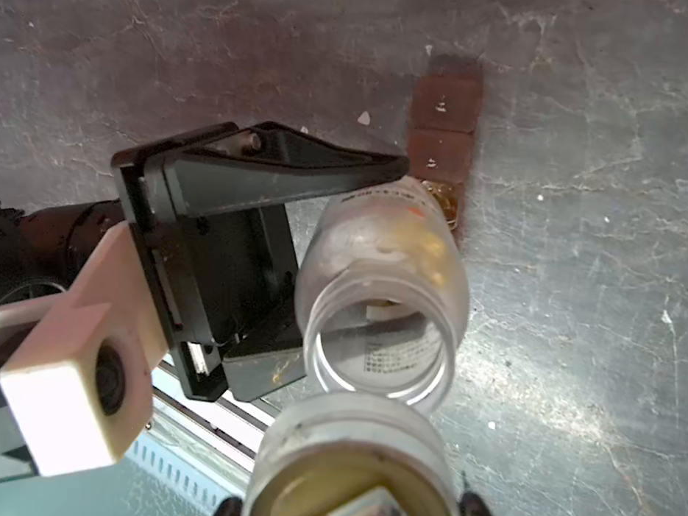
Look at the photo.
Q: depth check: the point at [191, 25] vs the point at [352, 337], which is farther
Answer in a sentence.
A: The point at [191, 25] is the more distant one.
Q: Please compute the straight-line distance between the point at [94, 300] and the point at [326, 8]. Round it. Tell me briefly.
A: approx 27 cm
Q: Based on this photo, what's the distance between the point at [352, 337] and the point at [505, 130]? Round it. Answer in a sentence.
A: It's about 23 cm.
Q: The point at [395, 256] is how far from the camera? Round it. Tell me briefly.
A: About 13 cm from the camera.
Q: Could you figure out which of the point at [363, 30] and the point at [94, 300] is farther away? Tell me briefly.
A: Farther: the point at [363, 30]
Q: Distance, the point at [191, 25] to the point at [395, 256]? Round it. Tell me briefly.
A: Estimated: 34 cm.
